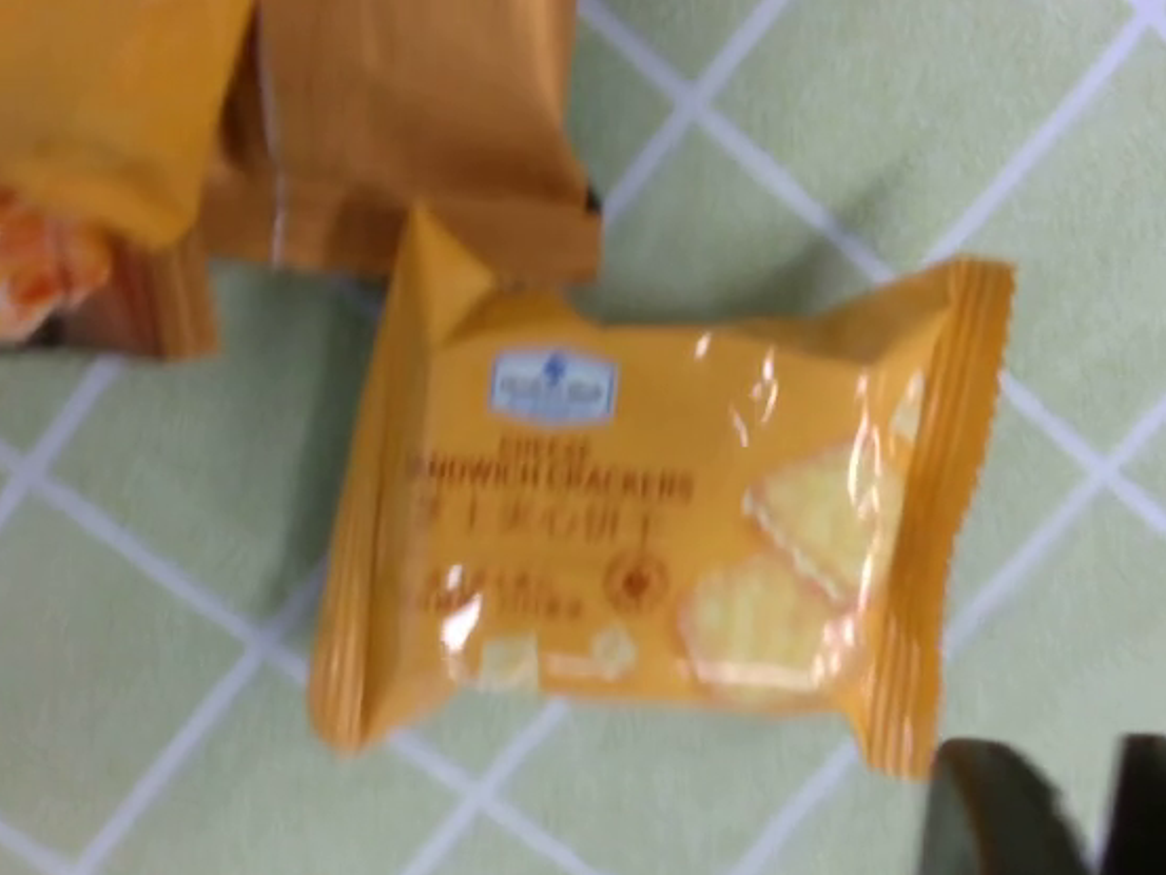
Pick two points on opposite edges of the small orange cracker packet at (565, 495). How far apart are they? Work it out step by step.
True size ≈ 8.4 cm
Opposite edges: (346, 477), (960, 529)
Size in the image = sqrt((960 - 346)^2 + (529 - 477)^2) = 616 px
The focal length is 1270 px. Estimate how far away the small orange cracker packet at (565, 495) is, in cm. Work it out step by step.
Distance = focal length * true size / size in the image = 1270 * 8.4 / 616 = 17.3 cm
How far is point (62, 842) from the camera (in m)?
0.199
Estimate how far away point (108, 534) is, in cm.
18.9
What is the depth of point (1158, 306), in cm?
18.8
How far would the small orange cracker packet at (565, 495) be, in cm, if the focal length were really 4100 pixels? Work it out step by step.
Distance = focal length * true size / size in the image = 4100 * 8.4 / 616 = 55.9 cm
